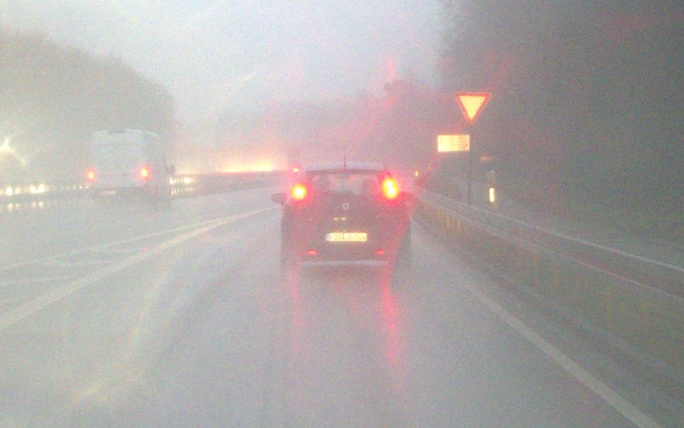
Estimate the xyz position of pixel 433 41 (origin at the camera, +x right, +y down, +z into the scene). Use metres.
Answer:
(1.99, -3.71, 48.14)

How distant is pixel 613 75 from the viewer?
157ft

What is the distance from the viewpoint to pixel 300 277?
88.6 feet

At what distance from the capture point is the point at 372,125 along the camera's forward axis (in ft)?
158

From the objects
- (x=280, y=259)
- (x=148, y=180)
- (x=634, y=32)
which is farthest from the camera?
(x=148, y=180)

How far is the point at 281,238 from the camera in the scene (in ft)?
88.8

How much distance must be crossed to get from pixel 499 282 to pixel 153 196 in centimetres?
2644

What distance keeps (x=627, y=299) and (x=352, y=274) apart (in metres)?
8.18

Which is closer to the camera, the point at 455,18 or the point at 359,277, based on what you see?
the point at 359,277

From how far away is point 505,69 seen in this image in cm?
4808

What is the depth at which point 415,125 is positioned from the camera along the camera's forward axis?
48.1 m

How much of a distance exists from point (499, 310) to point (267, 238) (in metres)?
21.7

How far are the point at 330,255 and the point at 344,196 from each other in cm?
74

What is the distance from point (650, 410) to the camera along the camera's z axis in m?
13.7

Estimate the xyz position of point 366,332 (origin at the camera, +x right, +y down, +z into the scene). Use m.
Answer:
(0.30, 1.44, 26.96)

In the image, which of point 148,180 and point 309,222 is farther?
point 148,180

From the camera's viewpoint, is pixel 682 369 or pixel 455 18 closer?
pixel 682 369

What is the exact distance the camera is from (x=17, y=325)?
20.3 m

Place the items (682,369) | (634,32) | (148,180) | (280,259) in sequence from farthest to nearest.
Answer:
(148,180), (634,32), (280,259), (682,369)

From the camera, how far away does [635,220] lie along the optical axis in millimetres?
49979

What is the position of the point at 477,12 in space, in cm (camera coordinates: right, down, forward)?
(292, -433, 4802)

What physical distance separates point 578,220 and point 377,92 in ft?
16.9

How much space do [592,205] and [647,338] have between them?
99.7 ft
